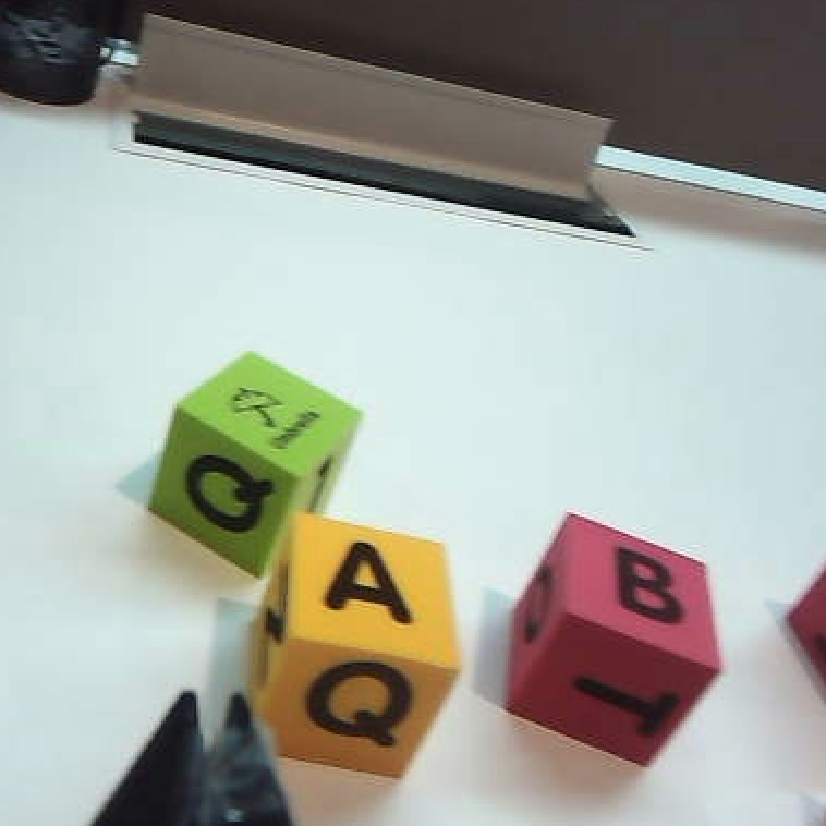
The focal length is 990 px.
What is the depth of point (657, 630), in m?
0.31
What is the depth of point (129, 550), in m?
0.35
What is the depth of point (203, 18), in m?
0.72
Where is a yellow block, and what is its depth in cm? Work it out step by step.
Pixel: (358, 646)
Endpoints: (330, 766), (383, 530)
Size in pixels = √((383 − 330)² + (766 − 530)²) = 242 px
Physical size ≈ 7.1 cm
Depth = focal length × physical size / size in pixels = 990 × 7.1 / 242 = 29.0 cm
